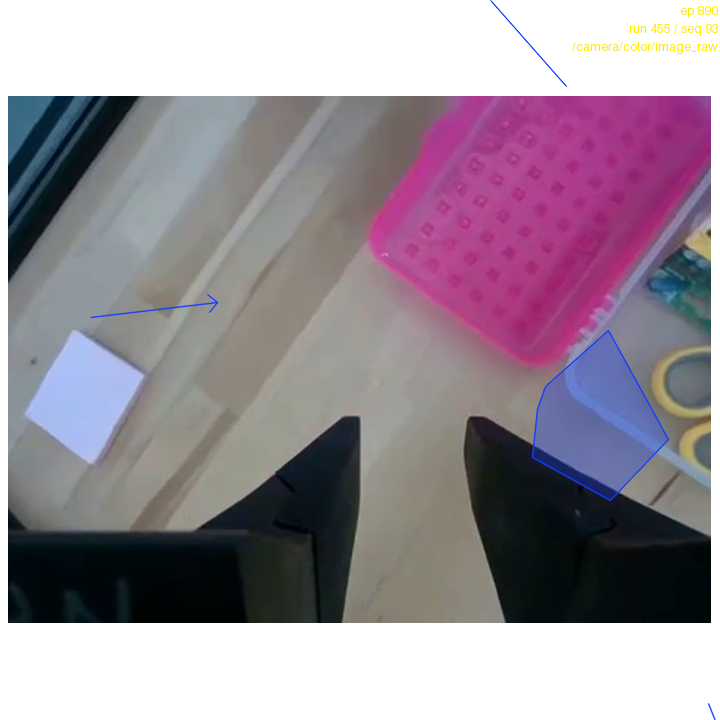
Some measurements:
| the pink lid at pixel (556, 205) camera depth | 0.30 meters |
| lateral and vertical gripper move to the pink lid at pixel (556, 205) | right 0.11 meters, then up 0.05 meters |
